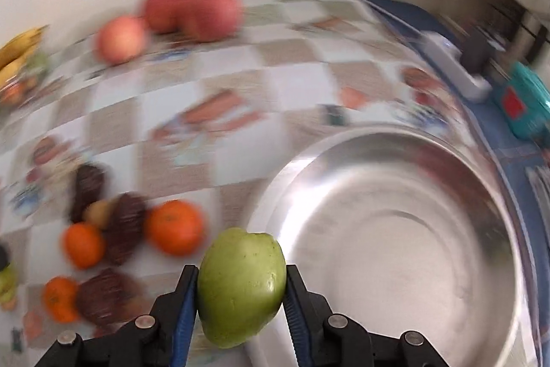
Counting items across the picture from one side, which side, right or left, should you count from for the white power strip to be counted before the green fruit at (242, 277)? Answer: right
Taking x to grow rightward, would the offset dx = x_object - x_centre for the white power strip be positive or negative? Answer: positive
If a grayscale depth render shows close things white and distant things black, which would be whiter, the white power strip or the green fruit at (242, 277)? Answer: the green fruit
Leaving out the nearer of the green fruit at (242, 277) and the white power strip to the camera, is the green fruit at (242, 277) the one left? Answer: no
